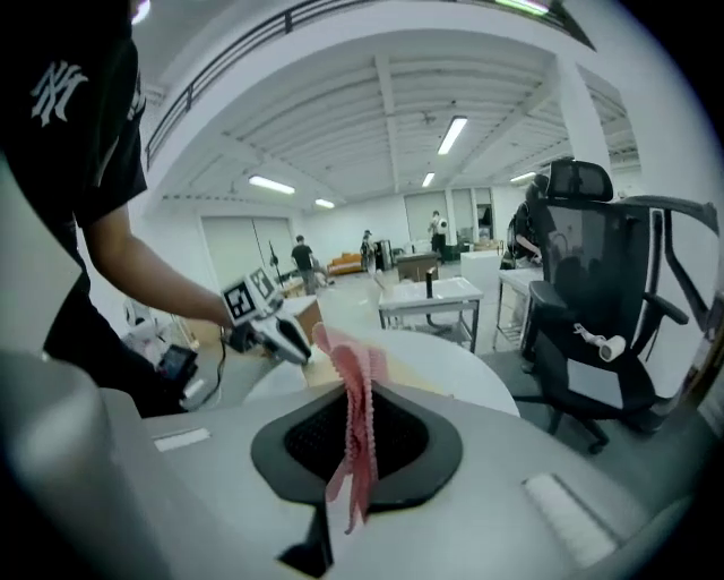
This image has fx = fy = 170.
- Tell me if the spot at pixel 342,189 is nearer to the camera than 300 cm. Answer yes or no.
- No.
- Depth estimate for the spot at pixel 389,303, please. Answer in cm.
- 116.6 cm.
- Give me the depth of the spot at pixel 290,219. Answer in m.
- 5.439 m.
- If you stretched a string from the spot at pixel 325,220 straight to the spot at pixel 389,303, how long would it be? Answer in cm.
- 583.3 cm.
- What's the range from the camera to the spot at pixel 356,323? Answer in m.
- 2.733 m.
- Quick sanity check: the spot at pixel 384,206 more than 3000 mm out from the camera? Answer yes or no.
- Yes.
